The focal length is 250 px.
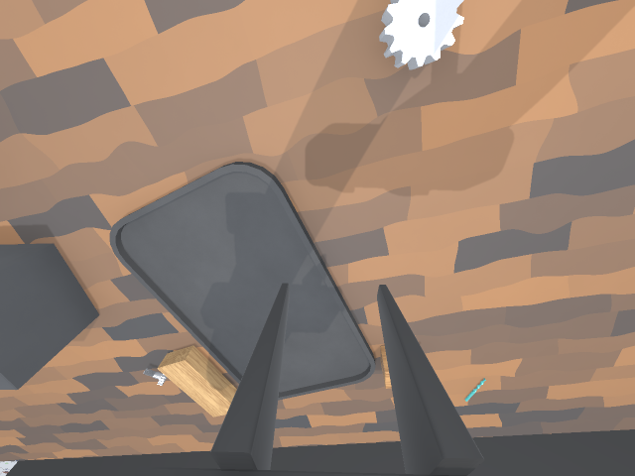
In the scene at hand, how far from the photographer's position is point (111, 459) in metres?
0.69

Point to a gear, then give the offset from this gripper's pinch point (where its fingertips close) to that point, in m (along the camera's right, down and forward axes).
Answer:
(417, 37), offset (0.051, -0.148, 0.015)

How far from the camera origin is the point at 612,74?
0.559ft

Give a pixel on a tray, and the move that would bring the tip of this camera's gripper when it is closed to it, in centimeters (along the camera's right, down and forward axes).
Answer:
(237, 276), offset (-9.4, 1.3, 13.4)

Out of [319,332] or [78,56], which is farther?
[319,332]

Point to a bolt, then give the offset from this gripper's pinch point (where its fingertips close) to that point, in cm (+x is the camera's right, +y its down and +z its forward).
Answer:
[156,375], offset (-23.2, 16.3, 21.5)

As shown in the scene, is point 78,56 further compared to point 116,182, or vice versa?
point 116,182

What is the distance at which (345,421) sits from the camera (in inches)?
15.78

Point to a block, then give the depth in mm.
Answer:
(198,380), 329 mm

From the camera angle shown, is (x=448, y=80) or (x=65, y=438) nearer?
(x=448, y=80)

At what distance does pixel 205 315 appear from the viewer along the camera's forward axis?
0.30 metres

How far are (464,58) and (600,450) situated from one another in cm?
75.3

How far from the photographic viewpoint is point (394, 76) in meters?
0.18

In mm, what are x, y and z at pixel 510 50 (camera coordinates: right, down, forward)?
(128, -125, 167)

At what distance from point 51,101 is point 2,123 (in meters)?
0.05

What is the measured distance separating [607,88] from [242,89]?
0.26m

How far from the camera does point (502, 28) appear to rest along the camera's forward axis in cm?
16.2

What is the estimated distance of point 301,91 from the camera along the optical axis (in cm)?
18.6

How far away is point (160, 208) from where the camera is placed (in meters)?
0.24

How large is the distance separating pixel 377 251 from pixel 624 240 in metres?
0.22

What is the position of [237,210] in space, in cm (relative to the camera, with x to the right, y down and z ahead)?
(-7.3, -2.5, 23.2)
